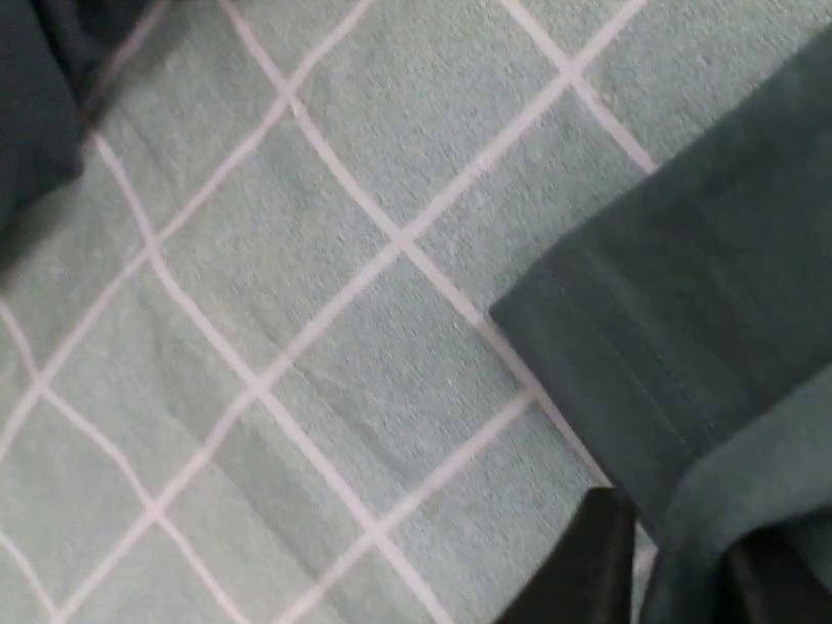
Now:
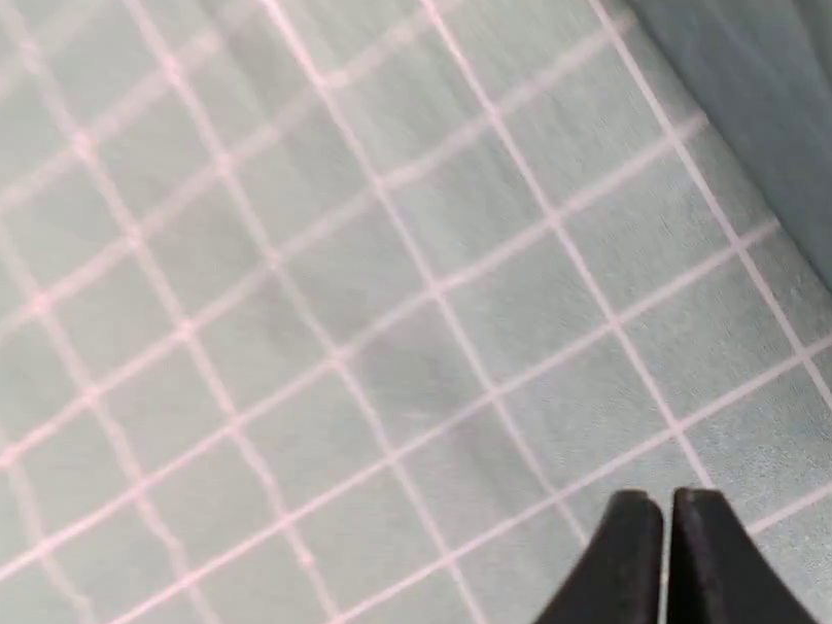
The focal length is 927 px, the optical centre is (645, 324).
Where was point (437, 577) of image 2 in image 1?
out of view
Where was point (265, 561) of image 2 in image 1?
out of view
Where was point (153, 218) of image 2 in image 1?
out of view
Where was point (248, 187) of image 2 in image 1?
out of view
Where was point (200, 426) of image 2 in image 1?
out of view
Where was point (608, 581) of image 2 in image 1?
on the gripper
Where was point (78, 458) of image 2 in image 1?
out of view
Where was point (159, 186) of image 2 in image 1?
out of view
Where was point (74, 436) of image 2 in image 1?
out of view
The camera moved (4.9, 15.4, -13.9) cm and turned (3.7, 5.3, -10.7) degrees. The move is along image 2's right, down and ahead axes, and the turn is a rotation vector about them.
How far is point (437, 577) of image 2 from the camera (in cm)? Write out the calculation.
Same point in image 1: out of view, so can't triangulate
Depth by eye ≈ 32.4 cm
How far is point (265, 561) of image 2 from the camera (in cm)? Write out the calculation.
Same point in image 1: out of view, so can't triangulate
Depth by eye ≈ 33.9 cm
